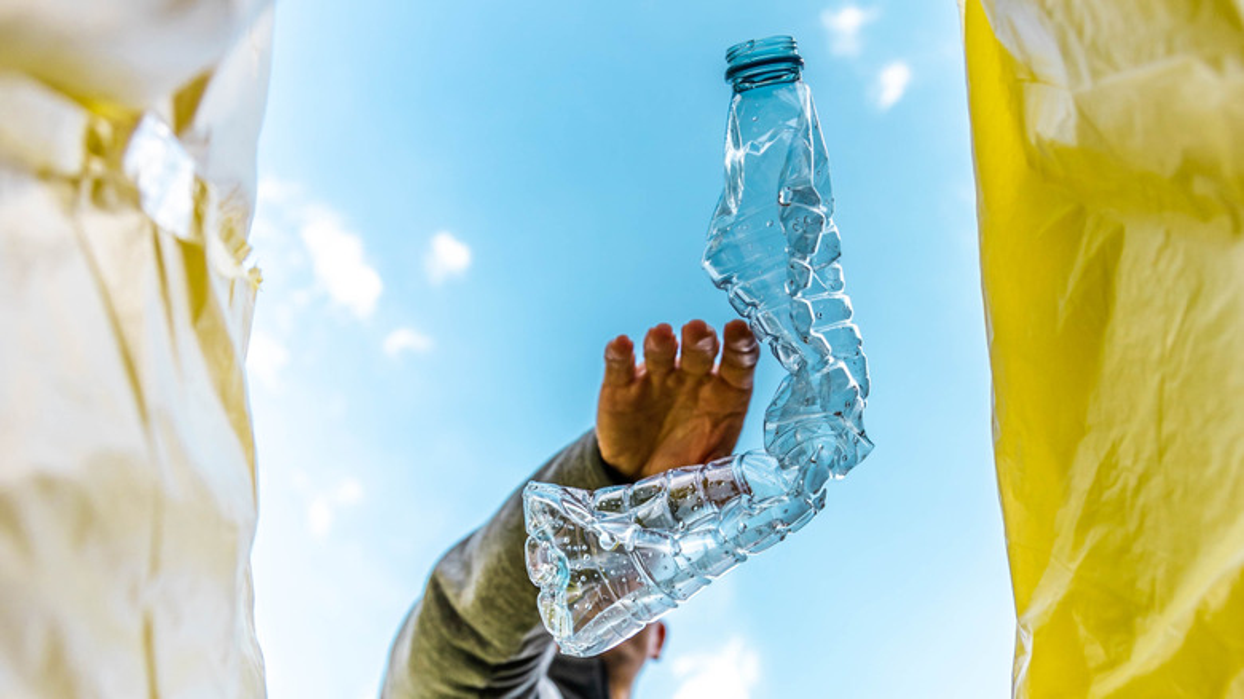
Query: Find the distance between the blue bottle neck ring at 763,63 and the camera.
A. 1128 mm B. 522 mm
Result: B
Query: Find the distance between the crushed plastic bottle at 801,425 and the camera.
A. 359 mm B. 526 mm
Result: B
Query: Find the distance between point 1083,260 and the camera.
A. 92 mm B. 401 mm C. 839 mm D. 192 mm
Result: B
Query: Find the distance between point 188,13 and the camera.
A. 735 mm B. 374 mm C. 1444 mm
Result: B
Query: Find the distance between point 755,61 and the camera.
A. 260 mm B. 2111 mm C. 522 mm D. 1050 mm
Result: C
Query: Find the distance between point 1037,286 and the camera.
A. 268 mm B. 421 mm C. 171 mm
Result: B
